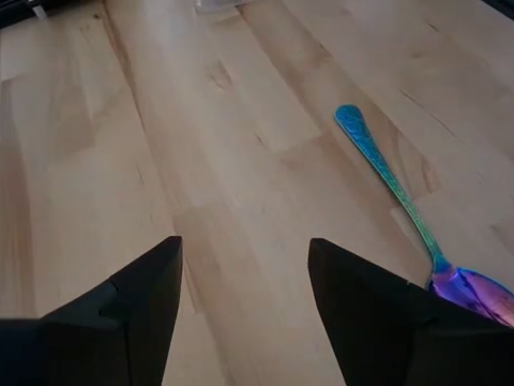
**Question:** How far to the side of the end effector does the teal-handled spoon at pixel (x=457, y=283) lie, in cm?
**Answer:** The arm's lateral step to align the jaws with the teal-handled spoon at pixel (x=457, y=283) is 11.9 cm right.

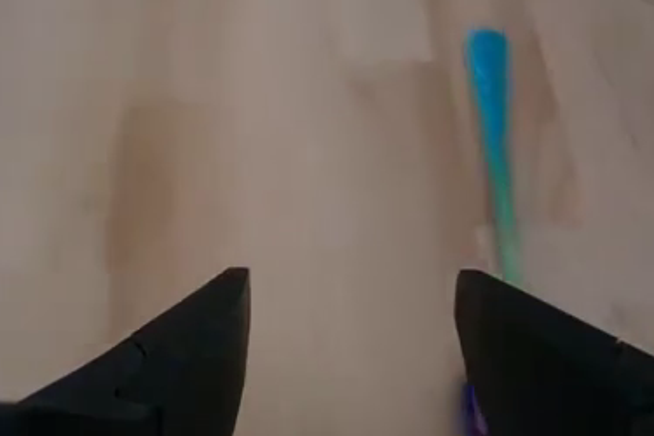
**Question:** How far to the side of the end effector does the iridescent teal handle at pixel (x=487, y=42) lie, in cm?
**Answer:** The arm's lateral step to align the jaws with the iridescent teal handle at pixel (x=487, y=42) is 7.0 cm right.

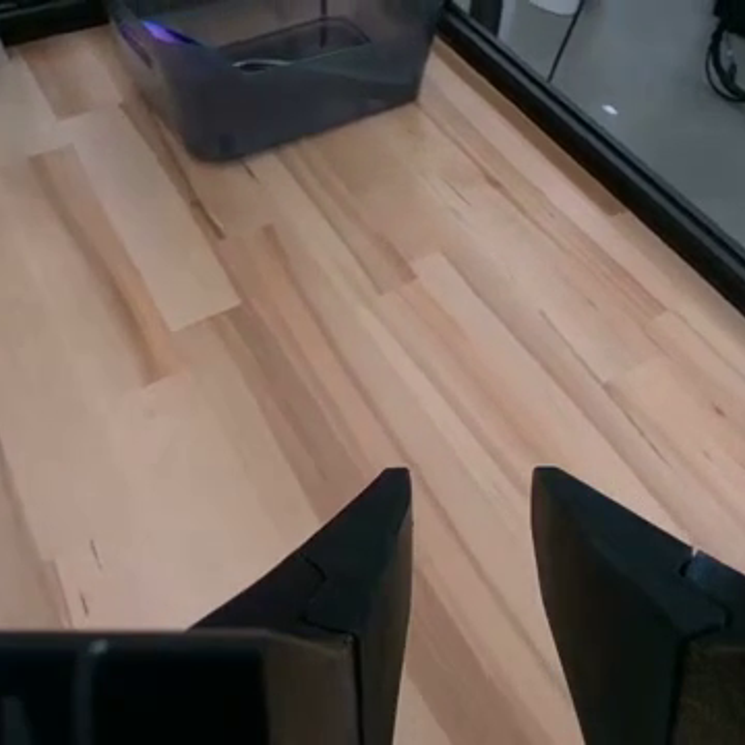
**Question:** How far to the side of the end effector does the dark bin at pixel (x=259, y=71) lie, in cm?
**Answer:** The arm's lateral step to align the jaws with the dark bin at pixel (x=259, y=71) is 10.9 cm left.

